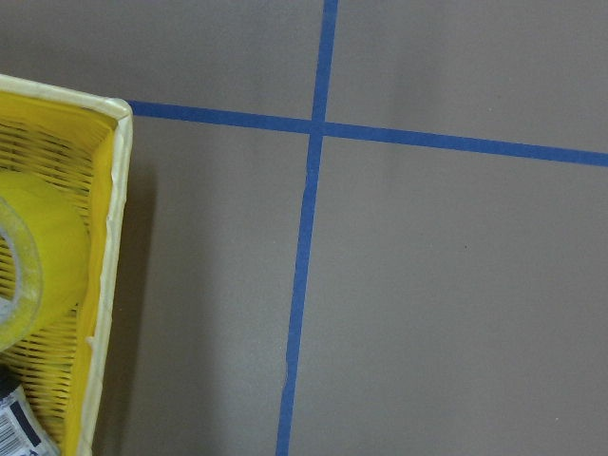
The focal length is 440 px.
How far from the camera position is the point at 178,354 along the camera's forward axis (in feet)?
1.120

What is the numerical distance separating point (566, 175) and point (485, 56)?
11.3 centimetres

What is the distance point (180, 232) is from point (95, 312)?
0.084 m

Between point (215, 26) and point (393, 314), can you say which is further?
point (393, 314)

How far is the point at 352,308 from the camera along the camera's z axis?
34.7 cm

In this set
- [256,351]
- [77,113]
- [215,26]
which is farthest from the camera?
[256,351]

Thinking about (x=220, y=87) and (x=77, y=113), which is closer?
(x=77, y=113)

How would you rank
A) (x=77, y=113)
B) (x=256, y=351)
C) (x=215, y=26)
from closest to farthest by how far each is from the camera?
(x=77, y=113) < (x=215, y=26) < (x=256, y=351)

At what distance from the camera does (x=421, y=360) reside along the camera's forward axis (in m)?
0.356

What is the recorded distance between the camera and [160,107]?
0.318 m

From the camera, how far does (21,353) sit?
324 millimetres

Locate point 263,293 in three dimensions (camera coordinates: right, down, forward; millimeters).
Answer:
(-32, 52, 340)

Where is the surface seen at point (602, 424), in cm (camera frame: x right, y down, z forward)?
(25.7, 17.0, 37.4)

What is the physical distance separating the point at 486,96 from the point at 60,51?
1.029 feet

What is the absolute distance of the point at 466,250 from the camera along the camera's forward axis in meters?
0.347

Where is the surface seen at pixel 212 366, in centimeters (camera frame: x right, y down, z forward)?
(-7.2, 11.0, 34.5)

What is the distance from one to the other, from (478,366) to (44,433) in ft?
1.101

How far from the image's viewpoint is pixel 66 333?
1.066 feet

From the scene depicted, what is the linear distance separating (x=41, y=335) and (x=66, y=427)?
0.069m

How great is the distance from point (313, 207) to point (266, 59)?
0.114m

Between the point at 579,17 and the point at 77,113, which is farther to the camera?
the point at 579,17

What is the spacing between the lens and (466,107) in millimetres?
333

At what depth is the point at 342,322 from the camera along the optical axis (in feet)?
1.141
